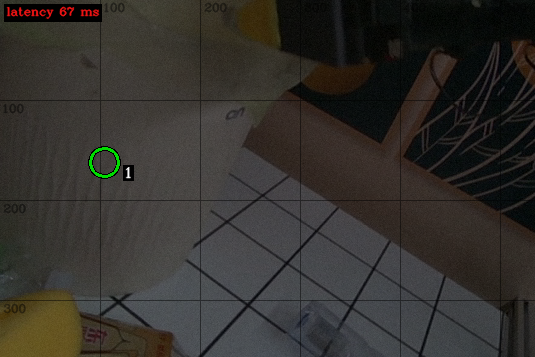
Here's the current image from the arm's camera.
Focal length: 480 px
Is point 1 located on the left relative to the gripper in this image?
yep
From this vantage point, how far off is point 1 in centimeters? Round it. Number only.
39
